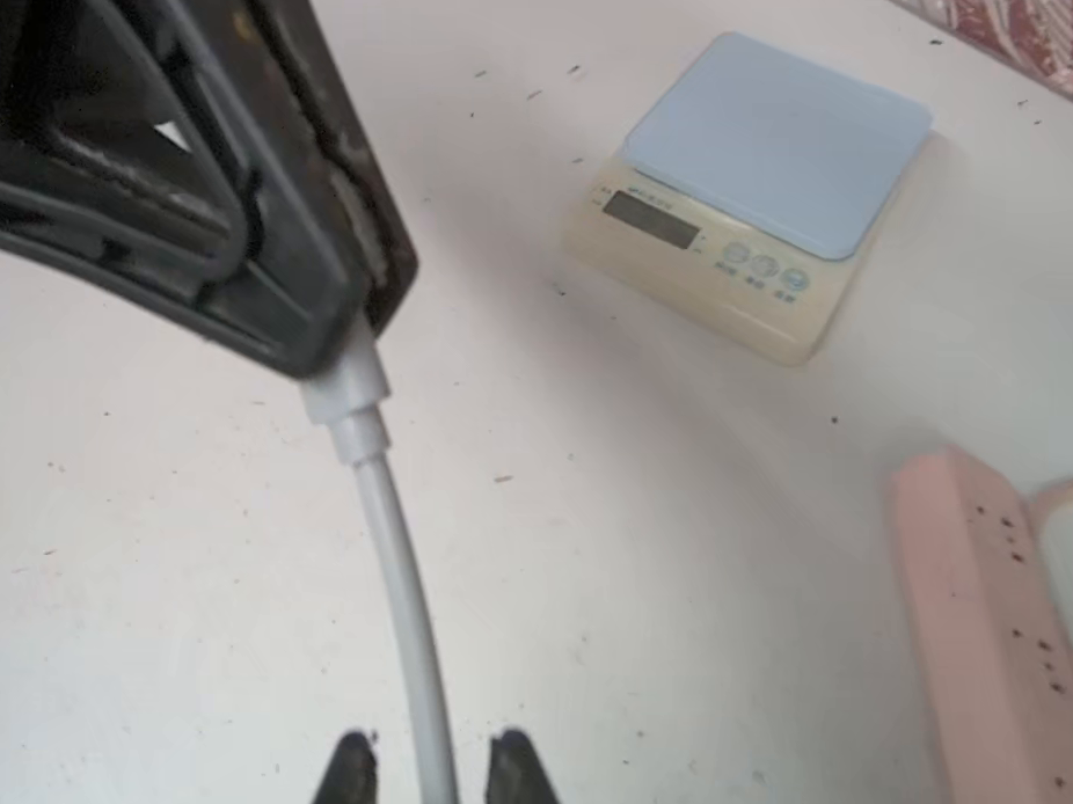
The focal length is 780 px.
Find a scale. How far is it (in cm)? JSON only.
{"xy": [731, 209], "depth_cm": 39.1}
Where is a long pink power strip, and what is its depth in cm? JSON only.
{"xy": [1016, 725], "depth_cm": 24.6}
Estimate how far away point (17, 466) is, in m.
0.363
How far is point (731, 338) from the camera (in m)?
0.378
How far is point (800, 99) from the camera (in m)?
0.430
